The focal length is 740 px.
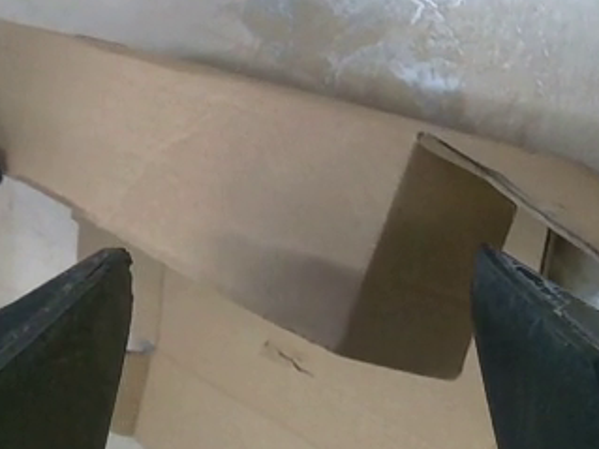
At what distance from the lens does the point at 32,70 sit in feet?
0.767

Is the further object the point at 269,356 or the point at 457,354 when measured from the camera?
the point at 269,356

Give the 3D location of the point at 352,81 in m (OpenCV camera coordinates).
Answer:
(0.019, -0.052, 0.266)

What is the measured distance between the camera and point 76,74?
21.9cm

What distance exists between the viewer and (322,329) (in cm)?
15.4

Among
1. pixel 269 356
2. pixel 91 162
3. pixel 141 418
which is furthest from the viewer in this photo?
pixel 141 418

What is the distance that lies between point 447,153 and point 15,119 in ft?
0.496

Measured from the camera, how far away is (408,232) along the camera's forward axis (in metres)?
0.154

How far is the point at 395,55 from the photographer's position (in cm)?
25.2

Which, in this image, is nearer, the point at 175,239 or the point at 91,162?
the point at 175,239

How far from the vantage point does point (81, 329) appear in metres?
0.116

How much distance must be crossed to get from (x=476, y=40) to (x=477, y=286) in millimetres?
117

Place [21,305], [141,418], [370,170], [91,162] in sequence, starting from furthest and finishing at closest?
[141,418]
[91,162]
[370,170]
[21,305]

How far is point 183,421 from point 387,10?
0.217 metres

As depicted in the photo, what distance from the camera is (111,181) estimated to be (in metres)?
0.204

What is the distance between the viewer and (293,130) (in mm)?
166

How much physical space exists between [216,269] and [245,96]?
42 mm

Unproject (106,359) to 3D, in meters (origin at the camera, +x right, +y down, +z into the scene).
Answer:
(-0.034, 0.023, 0.131)

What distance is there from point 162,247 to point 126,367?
0.634 feet

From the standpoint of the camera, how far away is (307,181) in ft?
0.532

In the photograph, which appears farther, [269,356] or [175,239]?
[269,356]

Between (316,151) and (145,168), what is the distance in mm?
56

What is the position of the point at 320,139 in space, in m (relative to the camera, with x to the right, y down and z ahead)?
(0.005, -0.019, 0.161)
